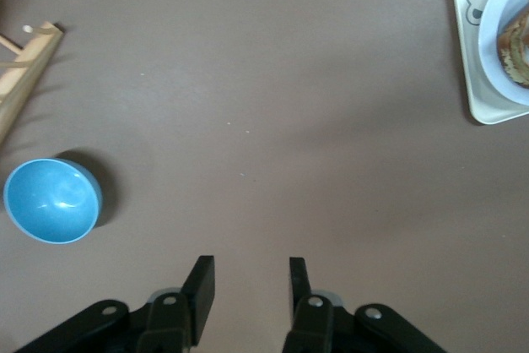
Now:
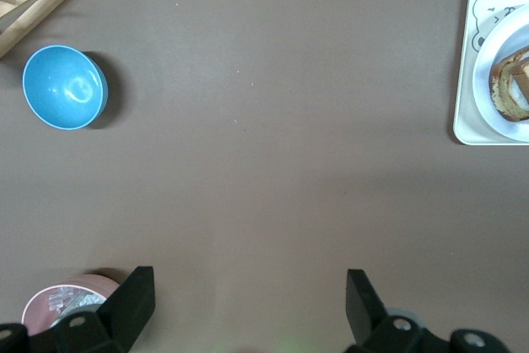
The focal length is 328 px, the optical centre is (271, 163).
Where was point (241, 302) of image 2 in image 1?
hidden
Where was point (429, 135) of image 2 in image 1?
[447, 126]
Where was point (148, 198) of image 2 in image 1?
[177, 278]
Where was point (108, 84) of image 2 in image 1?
[97, 178]
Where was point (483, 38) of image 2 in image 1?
[477, 10]
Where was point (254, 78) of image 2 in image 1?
[247, 125]
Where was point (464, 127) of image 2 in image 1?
[482, 107]
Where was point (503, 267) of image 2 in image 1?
out of view
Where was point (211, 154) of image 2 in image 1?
[227, 215]
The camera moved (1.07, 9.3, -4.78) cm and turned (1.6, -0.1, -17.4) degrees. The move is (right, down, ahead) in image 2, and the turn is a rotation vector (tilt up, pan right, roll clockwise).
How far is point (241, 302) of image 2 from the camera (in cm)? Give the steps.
Same point in image 1: hidden, so can't triangulate
Estimated depth ≈ 66.2 cm
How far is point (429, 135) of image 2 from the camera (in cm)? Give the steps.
Same point in image 1: (447, 126)
Lens distortion: small
Without the rotation = (447, 126) rotated by (-1.6, 0.1, 17.4) degrees = (449, 189)
Disparity in y = 189 − 135 = 54 px
Pixels from centre = 189 − 163 = 26 px
Depth = (focal length × move down − pixels from centre × move ahead) ÷ disparity = (328 × 9.3 − 26 × (-4.78)) ÷ 54 = (3050.4 − (-124.28)) ÷ 54 = 3174.68 ÷ 54 = 58.8 cm
